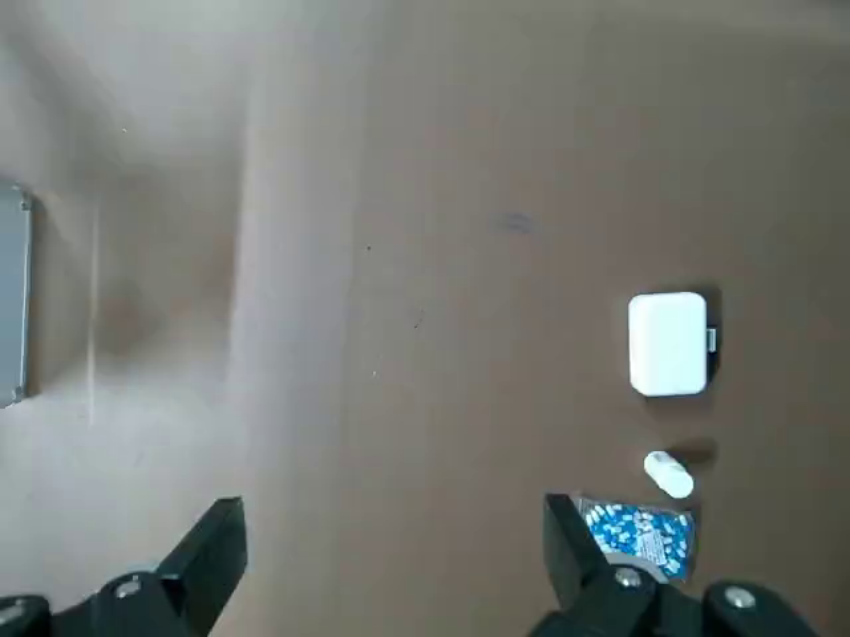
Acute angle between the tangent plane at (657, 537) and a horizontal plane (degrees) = 6 deg
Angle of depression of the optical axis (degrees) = 83 deg
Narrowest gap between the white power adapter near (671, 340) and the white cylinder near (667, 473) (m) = 0.073 meters
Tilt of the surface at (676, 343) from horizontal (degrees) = 1 deg
